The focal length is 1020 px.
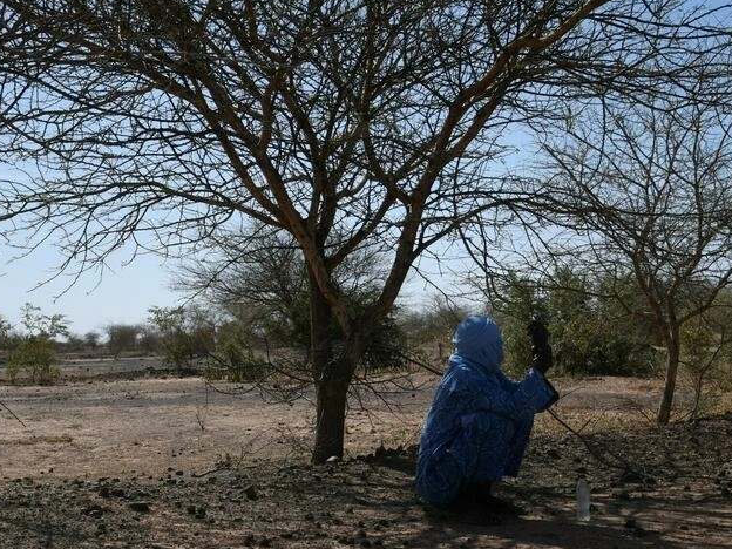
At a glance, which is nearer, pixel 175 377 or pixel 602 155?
pixel 602 155

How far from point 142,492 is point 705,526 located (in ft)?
12.0

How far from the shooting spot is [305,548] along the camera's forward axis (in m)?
5.21

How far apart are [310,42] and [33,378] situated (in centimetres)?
2848

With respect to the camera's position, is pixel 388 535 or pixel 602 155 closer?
pixel 388 535

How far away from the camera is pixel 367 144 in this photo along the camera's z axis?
682cm

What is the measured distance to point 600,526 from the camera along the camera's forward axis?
5.51m

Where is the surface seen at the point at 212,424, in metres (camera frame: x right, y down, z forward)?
(-2.54, 2.48, 16.91)

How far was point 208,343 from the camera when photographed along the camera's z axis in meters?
31.1

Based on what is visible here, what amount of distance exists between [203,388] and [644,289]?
52.9 ft

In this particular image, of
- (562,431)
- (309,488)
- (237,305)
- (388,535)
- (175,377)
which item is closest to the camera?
(388,535)

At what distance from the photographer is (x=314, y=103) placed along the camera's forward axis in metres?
7.18

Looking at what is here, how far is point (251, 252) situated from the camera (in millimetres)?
8842

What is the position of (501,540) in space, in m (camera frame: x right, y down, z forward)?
(0.70, 1.37, 5.23)

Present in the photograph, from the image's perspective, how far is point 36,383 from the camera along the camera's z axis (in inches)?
1219

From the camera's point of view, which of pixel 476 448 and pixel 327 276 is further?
pixel 327 276

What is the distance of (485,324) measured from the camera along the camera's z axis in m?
5.80

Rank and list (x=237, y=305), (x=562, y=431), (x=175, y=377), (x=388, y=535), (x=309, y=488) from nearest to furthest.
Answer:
(x=388, y=535) → (x=309, y=488) → (x=562, y=431) → (x=237, y=305) → (x=175, y=377)

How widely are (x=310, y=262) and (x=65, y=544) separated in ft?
10.3

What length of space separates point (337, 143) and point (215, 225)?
2003 mm

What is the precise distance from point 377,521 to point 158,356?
171ft

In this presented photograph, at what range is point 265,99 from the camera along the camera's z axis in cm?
639

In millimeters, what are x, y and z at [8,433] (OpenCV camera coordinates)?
(-5493, 2446, 15740)
